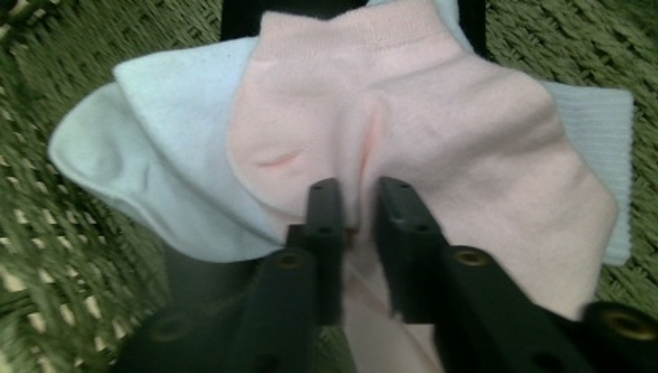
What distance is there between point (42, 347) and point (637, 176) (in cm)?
21.9

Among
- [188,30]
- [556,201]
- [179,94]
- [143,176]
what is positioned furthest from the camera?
[188,30]

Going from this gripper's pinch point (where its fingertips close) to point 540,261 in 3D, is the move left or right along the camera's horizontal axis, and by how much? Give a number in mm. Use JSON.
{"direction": "right", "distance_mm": 51}

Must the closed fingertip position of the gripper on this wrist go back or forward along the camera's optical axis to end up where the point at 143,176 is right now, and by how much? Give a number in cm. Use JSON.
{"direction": "forward", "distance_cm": 3.1}

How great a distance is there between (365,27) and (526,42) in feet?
0.278

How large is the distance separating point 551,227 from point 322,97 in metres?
0.077

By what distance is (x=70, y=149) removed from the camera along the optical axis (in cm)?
12.7

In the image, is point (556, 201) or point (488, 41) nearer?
point (556, 201)

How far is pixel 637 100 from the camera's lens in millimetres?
139

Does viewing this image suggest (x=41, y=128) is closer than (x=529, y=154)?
No

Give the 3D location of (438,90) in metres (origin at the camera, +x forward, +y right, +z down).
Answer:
(0.099, 0.032, -0.028)

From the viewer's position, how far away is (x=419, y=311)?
0.242ft

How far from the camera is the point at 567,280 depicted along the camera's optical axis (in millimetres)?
93

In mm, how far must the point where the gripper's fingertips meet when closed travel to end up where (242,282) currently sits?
67

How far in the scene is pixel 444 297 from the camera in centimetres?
6.6

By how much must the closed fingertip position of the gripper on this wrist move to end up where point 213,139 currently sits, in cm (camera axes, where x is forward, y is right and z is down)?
(0.9, -5.0, -2.3)

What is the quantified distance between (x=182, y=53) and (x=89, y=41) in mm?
85

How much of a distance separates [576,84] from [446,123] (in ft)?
0.293

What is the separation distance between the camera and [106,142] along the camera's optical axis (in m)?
0.137

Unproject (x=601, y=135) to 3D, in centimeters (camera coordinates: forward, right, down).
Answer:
(12.9, 10.5, -1.9)

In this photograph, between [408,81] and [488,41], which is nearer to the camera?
[408,81]

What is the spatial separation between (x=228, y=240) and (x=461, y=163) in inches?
3.53

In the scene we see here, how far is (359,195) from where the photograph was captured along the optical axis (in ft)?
0.325

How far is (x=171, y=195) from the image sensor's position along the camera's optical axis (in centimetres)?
13.9

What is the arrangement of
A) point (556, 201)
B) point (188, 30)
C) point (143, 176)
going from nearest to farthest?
1. point (556, 201)
2. point (143, 176)
3. point (188, 30)

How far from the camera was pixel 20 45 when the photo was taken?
0.171 m

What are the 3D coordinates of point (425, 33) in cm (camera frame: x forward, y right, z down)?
(10.8, 3.1, -4.9)
